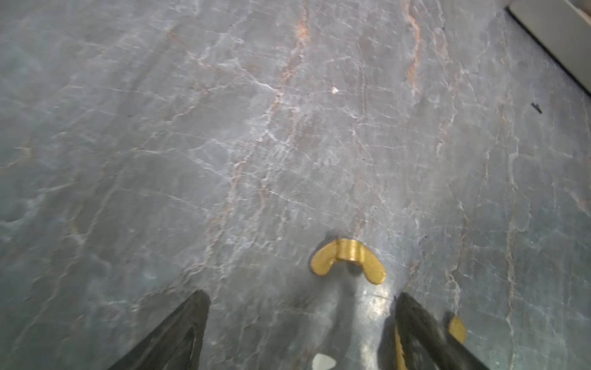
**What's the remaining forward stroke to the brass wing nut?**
0.9in.

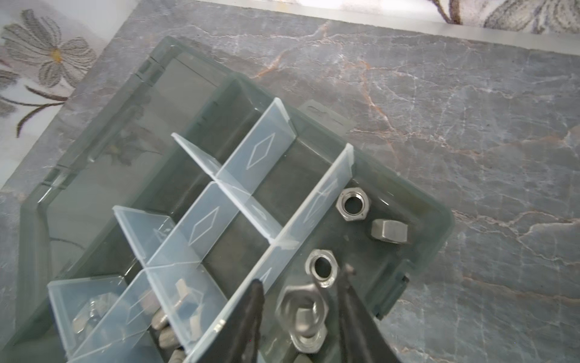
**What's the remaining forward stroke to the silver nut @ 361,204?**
2.9in.

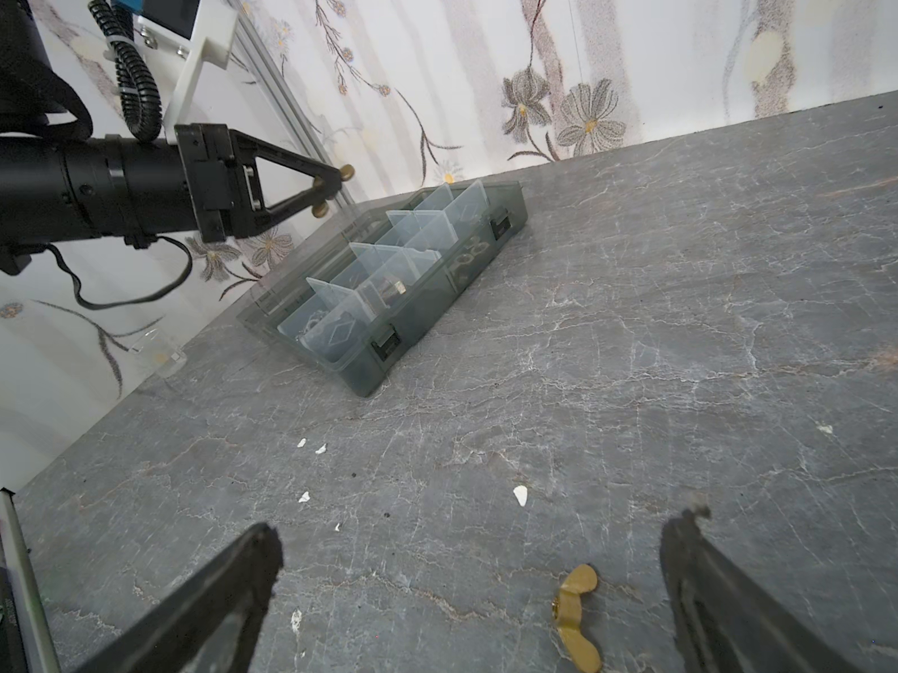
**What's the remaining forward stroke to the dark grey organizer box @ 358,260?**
15.5in.

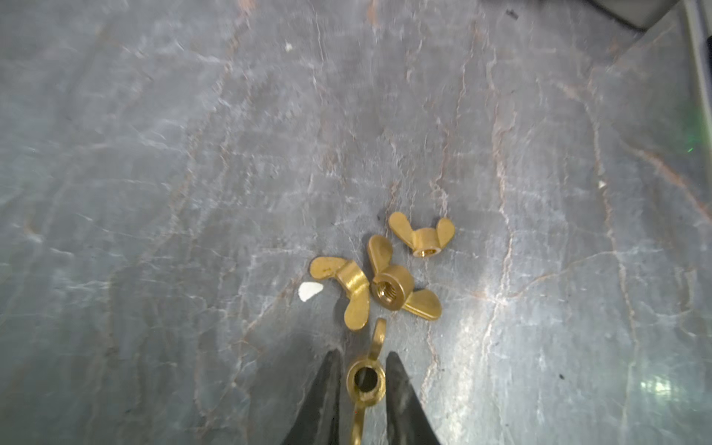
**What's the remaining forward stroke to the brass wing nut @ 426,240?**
1.7in.

